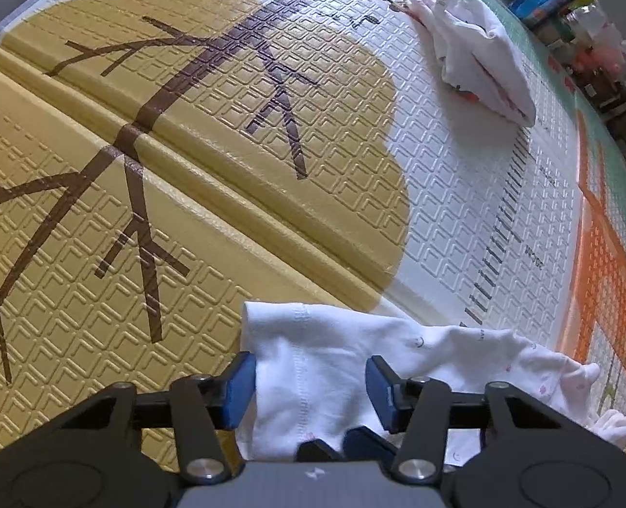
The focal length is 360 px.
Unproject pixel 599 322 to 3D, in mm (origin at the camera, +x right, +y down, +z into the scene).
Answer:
(323, 72, 309)

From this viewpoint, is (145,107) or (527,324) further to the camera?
(527,324)

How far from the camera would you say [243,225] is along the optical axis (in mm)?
192

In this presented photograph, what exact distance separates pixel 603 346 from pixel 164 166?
1.513ft

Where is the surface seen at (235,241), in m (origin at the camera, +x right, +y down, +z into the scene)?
(-0.041, -0.007, 0.187)

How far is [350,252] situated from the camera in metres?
0.209

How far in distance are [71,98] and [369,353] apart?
24.4 centimetres

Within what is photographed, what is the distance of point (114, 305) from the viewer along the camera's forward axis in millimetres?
158

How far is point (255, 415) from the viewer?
150mm

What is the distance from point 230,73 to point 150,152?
0.259ft

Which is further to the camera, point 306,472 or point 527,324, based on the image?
point 527,324

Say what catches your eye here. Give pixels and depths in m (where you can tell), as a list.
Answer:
- play mat [166,232]: 0.177 m
- white garment [361,358]

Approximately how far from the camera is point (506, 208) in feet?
0.893

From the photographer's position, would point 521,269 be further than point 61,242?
Yes

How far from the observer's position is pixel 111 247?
0.543 ft

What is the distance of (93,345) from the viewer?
0.491ft

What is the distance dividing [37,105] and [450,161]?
0.302 metres

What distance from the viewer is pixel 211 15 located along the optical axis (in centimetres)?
23.1
